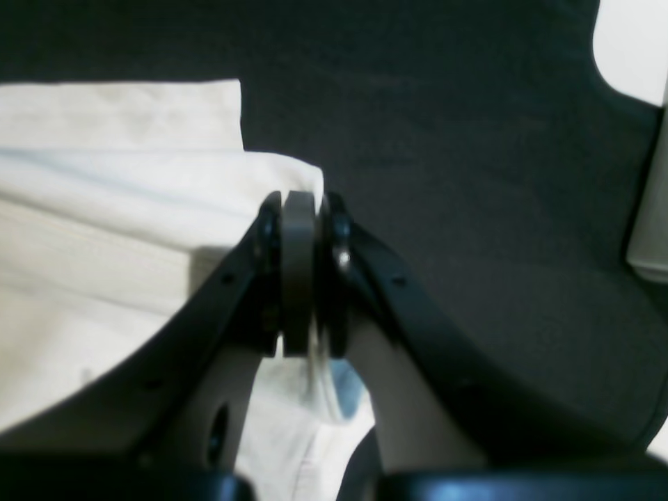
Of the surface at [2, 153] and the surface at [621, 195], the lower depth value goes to the surface at [2, 153].
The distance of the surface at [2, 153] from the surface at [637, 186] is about 35.5 centimeters.
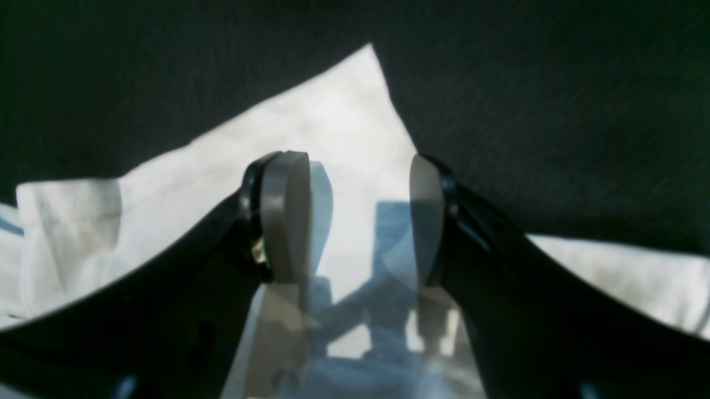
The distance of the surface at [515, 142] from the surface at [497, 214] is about 4.8 centimeters.
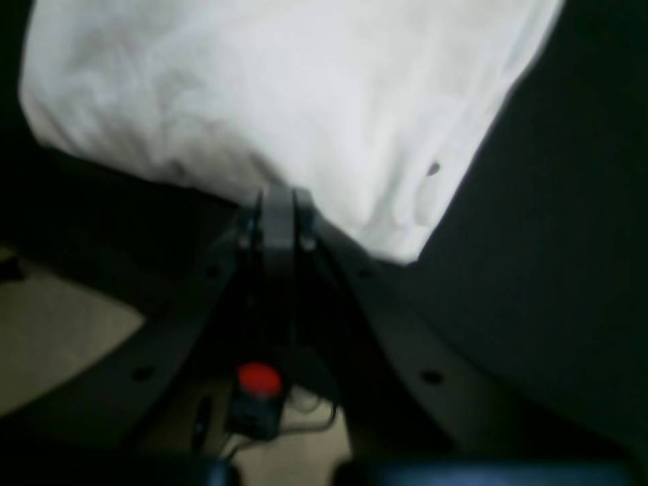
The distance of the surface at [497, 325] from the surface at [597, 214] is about 6.6 centimeters.
